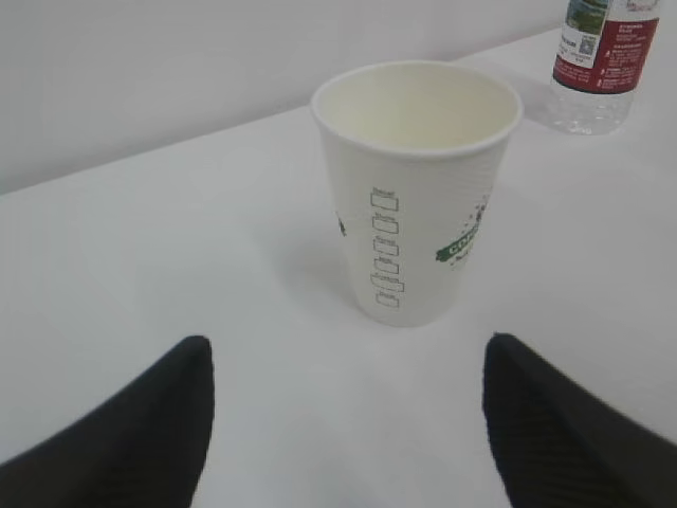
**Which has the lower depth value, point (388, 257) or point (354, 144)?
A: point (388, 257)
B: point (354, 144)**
B

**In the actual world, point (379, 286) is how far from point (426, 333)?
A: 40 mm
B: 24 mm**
A

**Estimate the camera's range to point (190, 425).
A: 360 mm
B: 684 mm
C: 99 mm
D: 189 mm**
C

